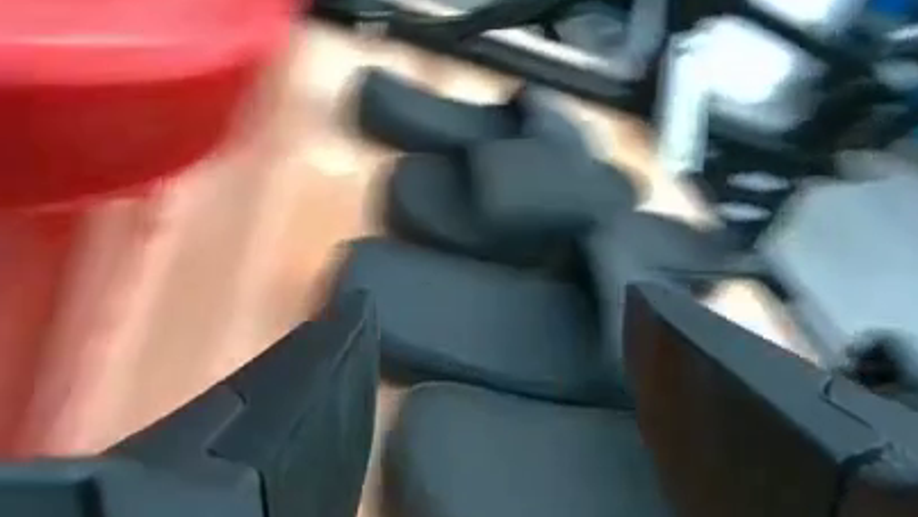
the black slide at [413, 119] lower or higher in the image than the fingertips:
Higher
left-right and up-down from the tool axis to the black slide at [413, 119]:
Left 3.1 cm / down 7.6 cm
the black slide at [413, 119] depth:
52.8 cm
